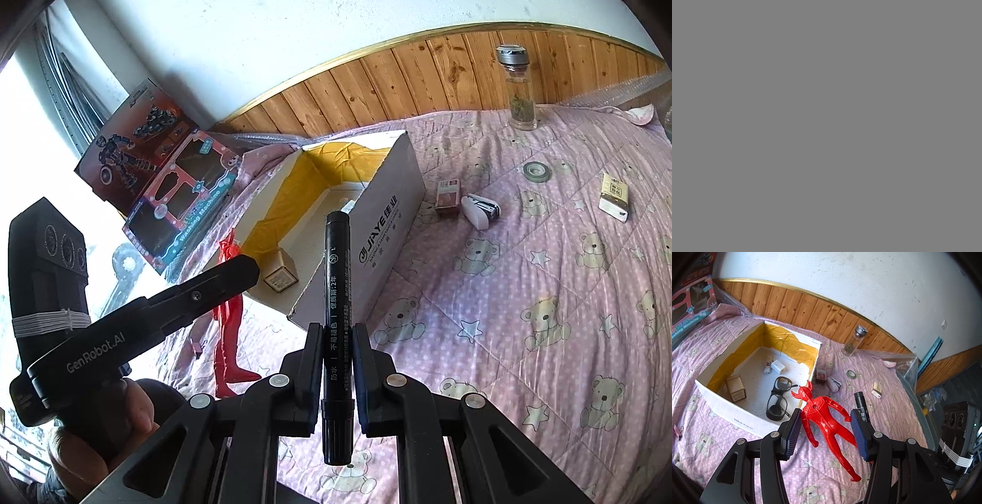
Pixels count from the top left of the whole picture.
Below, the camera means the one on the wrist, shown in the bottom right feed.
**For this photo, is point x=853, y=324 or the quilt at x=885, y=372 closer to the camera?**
Point x=853, y=324

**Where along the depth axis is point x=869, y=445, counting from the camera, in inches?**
2.7 in

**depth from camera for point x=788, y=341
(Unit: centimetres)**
38.9 cm

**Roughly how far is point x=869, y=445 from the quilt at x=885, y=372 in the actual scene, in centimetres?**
84.0 cm

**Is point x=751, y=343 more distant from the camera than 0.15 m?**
Yep

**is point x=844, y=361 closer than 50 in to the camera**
Yep

